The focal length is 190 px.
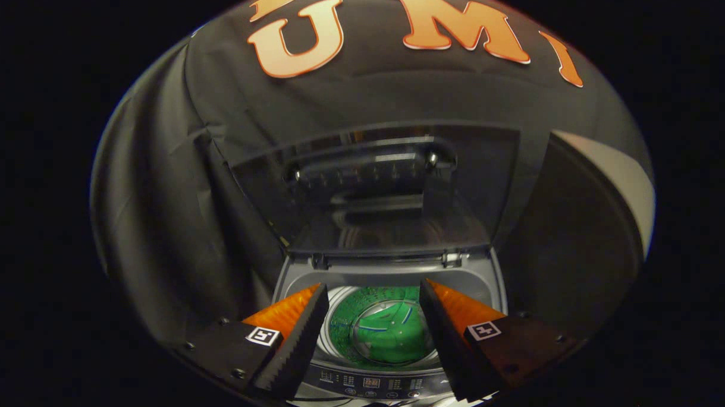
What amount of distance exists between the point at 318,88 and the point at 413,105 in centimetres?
26.5

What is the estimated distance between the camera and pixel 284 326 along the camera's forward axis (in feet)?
0.265

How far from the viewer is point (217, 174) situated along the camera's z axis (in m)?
0.519

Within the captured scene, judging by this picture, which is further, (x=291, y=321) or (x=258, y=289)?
(x=258, y=289)

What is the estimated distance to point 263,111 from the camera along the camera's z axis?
0.501 metres

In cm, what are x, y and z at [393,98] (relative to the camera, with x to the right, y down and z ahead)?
(7.6, -31.5, 42.2)

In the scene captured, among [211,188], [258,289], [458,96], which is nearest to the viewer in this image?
[458,96]

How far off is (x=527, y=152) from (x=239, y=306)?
1.246 metres

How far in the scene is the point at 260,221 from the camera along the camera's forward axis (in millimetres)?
731

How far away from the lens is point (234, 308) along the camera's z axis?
518 mm

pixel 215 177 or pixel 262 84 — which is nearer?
pixel 262 84

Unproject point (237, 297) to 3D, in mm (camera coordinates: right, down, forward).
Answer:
(-514, 428, 550)

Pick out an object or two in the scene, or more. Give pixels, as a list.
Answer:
- raised lid (373, 189)
- green garment (382, 330)
- open washer (498, 286)

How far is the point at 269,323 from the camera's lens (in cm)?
8.0

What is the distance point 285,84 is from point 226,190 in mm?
459

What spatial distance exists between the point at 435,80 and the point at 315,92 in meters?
0.326

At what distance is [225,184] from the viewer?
555 millimetres

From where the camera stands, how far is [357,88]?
1.364 feet
